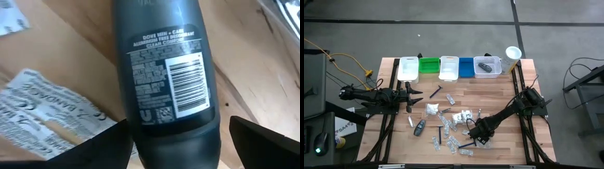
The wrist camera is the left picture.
Find the gripper displacement, left-right and up-down in the camera view, that aligns it with the sachet at column 47, row 114. (Unit: cm)
=> Left 8.4 centimeters / up 0.9 centimeters
What's the range from the camera to the sachet at column 47, row 114 in cm?
=> 10.0 centimeters
